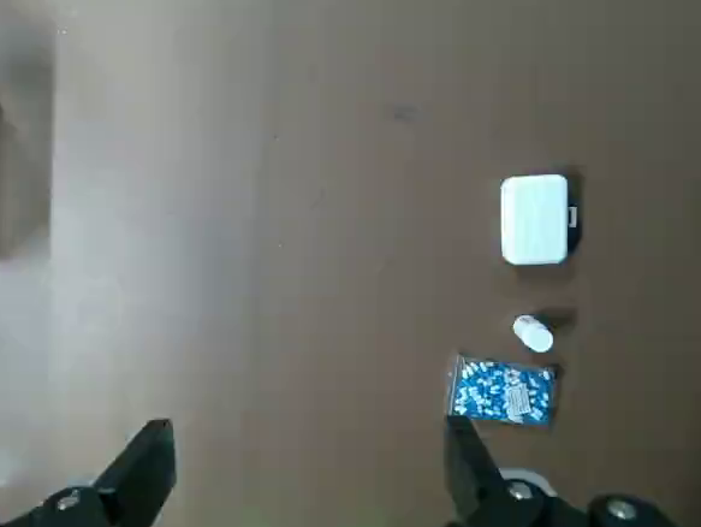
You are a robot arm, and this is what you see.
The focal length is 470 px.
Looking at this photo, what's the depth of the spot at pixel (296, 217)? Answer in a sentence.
The photo places the spot at pixel (296, 217) at a depth of 607 mm.
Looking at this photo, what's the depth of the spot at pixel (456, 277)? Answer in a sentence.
The photo places the spot at pixel (456, 277) at a depth of 615 mm.
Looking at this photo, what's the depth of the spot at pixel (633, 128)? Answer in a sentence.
The photo places the spot at pixel (633, 128) at a depth of 578 mm.
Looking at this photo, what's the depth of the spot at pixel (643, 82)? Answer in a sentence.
The photo places the spot at pixel (643, 82) at a depth of 569 mm.
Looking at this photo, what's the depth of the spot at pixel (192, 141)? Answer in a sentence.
The photo places the spot at pixel (192, 141) at a depth of 594 mm.
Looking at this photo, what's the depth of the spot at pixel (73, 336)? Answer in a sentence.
The photo places the spot at pixel (73, 336) at a depth of 644 mm.
